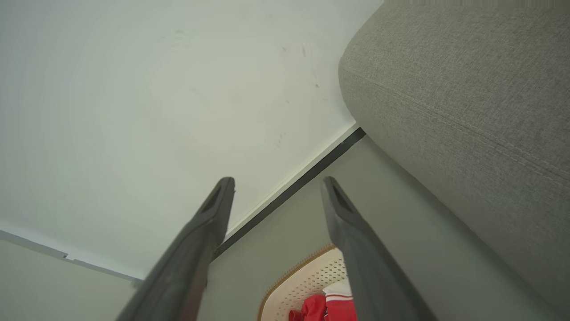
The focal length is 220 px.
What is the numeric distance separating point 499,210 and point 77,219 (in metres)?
1.084

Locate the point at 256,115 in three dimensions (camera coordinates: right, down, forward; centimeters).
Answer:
(-8.6, -18.3, 62.4)

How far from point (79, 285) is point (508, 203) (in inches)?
45.58

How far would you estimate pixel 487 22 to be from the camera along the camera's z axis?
20.0 cm

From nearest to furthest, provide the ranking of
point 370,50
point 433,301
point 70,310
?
point 370,50 → point 433,301 → point 70,310

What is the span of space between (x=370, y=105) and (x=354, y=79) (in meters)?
0.063

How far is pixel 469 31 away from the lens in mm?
213

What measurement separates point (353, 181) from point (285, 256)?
1.074 feet

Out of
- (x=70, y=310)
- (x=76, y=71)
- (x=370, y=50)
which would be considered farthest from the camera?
(x=70, y=310)

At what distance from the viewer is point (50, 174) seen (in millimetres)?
616

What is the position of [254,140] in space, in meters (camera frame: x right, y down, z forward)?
(-0.099, -0.118, 0.668)

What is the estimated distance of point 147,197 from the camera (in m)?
0.724

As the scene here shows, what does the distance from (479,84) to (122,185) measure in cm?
86.9

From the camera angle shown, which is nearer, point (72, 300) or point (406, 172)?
point (406, 172)

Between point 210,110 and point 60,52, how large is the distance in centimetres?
35.1

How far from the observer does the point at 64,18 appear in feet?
1.373

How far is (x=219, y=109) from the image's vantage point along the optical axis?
596mm

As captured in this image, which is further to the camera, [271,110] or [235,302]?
[235,302]

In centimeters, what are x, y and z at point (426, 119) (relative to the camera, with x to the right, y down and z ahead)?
(16.4, -6.8, 24.5)

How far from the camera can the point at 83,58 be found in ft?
1.542

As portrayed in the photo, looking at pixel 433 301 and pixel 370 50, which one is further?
pixel 433 301

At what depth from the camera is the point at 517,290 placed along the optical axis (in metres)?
0.323

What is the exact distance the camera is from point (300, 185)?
80.4 centimetres
